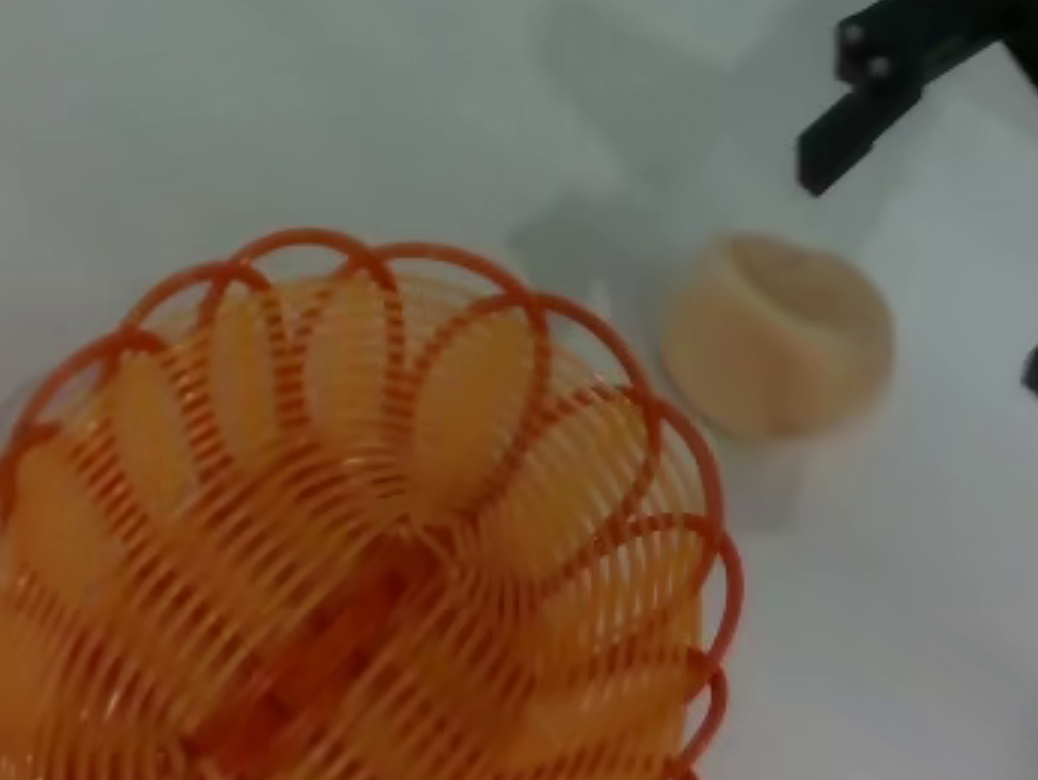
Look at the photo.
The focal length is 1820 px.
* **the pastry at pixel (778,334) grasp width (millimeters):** 58
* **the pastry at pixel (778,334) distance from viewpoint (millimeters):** 437
